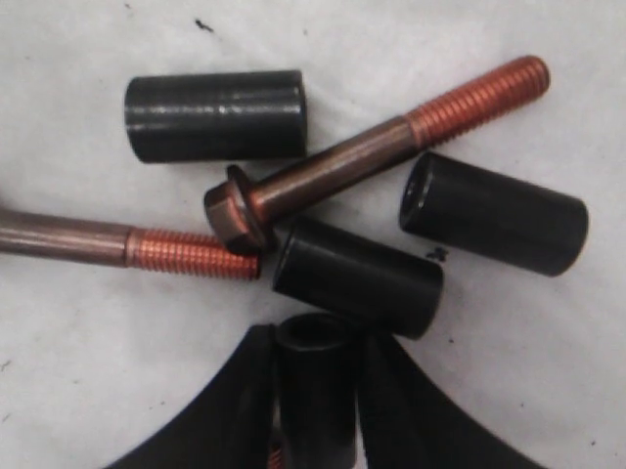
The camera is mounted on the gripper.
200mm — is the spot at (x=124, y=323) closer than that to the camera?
Yep

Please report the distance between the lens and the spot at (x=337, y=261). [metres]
Approx. 0.099m

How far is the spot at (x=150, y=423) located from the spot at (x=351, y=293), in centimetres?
Approx. 6.7cm

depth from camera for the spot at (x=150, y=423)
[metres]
Approx. 0.125m

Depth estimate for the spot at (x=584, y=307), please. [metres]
Approx. 0.115m

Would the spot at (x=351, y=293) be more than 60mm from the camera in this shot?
Yep

